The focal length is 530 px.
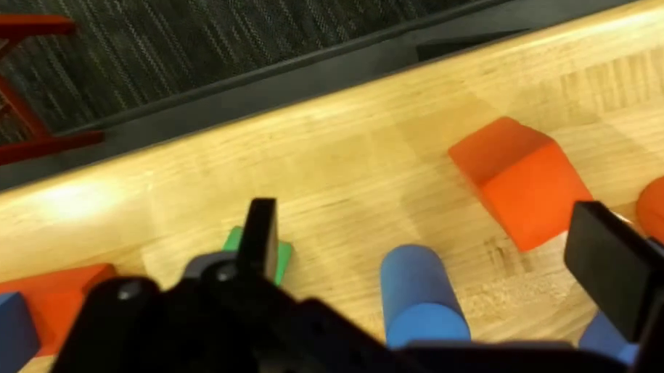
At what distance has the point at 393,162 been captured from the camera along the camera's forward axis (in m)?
0.299

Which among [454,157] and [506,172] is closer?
[506,172]

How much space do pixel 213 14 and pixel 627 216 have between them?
1058mm

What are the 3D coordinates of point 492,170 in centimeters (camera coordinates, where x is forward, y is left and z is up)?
(22.9, -6.9, 0.7)

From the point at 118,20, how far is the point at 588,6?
3.416 feet

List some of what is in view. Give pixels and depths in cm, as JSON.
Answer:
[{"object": "table", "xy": [332, 153], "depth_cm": 30.0}]

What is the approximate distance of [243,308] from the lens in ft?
0.336

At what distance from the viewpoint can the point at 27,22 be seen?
1.047 metres

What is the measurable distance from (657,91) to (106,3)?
1.191 metres

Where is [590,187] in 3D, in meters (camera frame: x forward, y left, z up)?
(0.298, -0.143, 0.000)

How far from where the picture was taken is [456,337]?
23.6 centimetres

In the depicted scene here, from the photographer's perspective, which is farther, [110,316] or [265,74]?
[265,74]

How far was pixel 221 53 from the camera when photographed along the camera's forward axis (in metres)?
1.200

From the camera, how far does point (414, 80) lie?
0.287 metres

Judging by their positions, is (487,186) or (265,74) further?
(265,74)

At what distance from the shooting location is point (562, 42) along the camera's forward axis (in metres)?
0.277

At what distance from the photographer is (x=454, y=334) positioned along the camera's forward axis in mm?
236

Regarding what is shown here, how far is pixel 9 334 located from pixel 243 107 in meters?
0.992
